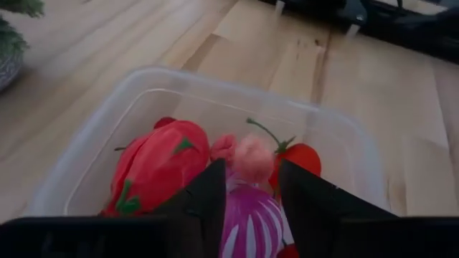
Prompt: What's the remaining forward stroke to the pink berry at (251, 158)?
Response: 3.2 centimeters

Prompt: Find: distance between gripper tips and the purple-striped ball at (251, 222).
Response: 2.7 centimeters

